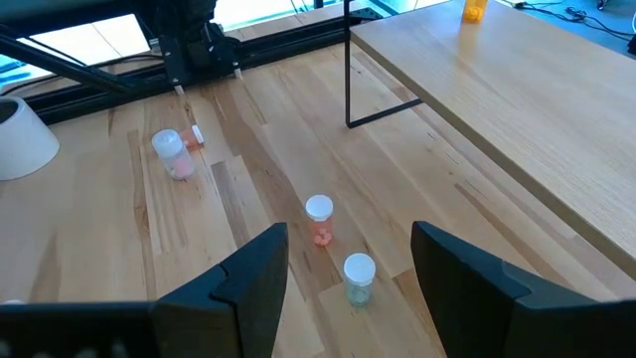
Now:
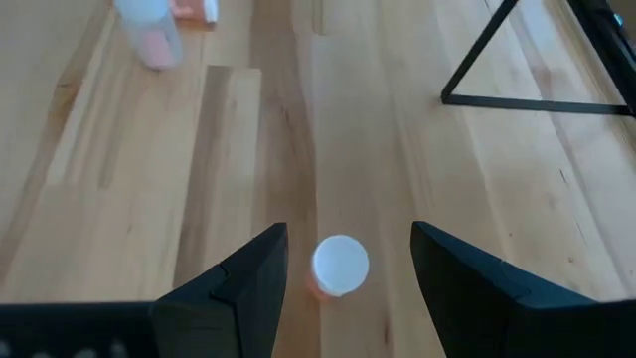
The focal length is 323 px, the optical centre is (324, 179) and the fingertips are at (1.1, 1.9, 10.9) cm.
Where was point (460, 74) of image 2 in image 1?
[347, 108]
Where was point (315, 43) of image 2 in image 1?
[265, 129]
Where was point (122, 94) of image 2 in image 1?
[171, 199]
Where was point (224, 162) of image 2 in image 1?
[243, 208]
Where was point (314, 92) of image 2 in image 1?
[276, 153]
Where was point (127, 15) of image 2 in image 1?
[162, 156]
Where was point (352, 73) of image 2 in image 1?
[292, 135]
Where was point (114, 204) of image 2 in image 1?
[195, 250]
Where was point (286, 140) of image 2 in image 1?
[272, 183]
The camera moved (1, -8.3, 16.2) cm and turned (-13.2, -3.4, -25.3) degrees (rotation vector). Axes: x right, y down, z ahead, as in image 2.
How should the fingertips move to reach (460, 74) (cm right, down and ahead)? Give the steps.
Same point in image 1: (347, 108)
Lens distortion: small
Corrected for the turn = (347, 108) rotated by (13.2, 3.4, 25.3) degrees = (416, 49)
Parallax in x = 416 − 460 = -44 px
Pixels from centre = 416 − 324 = 92 px
Depth = (focal length × move right − pixels from centre × move ahead) / parallax = (323 × 1 − 92 × 16.2) / (-44) = (323 − 1490.4) / (-44) = -1167.4 / (-44) = 26.5 cm
Right of the camera ≈ 11.3 cm
Down from the camera ≈ -8.8 cm
From the fingertips = (right, down, depth) − fingertips = (11.3, -8.8, 26.5) − (1.1, 1.9, 10.9) = (10.2, -10.7, 15.6) cm
Between the fingers? no
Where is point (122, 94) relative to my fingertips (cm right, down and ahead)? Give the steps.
Same point in image 1: (171, 199)
Lens distortion: small
Corrected for the turn = (171, 199) rotated by (13.2, 3.4, 25.3) degrees = (211, 62)
Parallax in x = 211 − 122 = 89 px
Pixels from centre = 211 − 324 = -113 px
Depth = (focal length × move right − pixels from centre × move ahead) / parallax = (323 × 1 − (-113) × 16.2) / 89 = (323 − (-1830.6)) / 89 = 2153.6 / 89 = 24.2 cm
Right of the camera ≈ -15.3 cm
Down from the camera ≈ -6.4 cm
From the fingertips = (right, down, depth) − fingertips = (-15.3, -6.4, 24.2) − (1.1, 1.9, 10.9) = (-16.4, -8.3, 13.3) cm
Between the fingers? no
